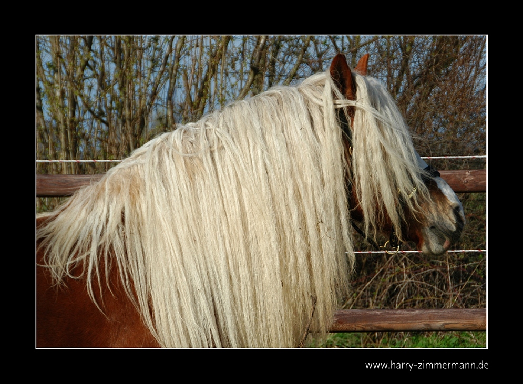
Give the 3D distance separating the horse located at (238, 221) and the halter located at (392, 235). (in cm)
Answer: 53.2 centimetres
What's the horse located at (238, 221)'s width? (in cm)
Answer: 68.0 centimetres
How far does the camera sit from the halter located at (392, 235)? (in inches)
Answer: 66.7 inches
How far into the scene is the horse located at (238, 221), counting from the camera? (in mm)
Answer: 1473 millimetres
